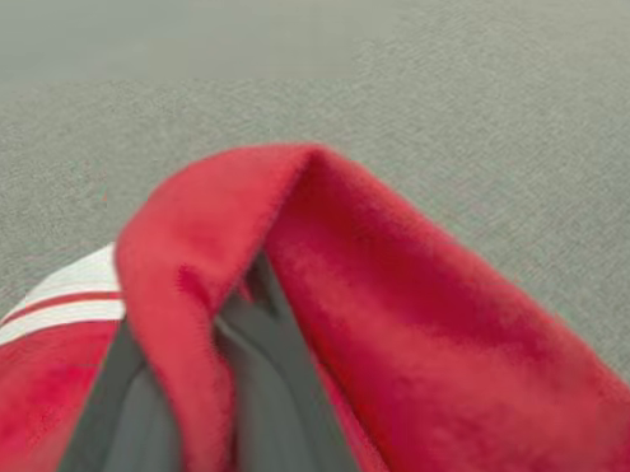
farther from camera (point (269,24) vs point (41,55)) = point (41,55)
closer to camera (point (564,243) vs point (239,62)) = point (564,243)
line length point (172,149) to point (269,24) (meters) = 0.16
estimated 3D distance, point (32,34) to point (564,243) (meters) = 0.61
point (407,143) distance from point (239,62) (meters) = 0.12
